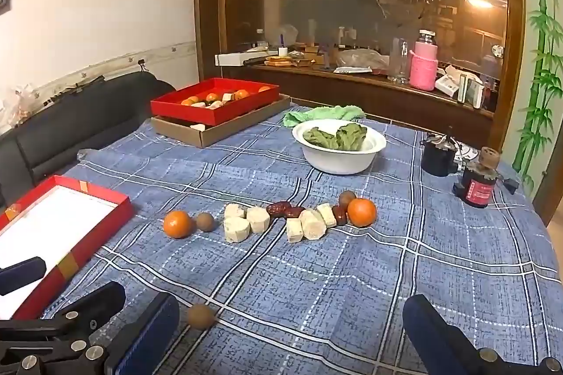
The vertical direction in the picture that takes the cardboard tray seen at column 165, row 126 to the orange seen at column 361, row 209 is down.
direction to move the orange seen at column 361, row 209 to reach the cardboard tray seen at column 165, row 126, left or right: left
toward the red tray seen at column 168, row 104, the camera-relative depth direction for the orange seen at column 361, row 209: farther
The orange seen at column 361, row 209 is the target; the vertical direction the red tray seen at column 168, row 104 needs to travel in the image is down.
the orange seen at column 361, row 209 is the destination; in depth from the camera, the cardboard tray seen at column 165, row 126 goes closer
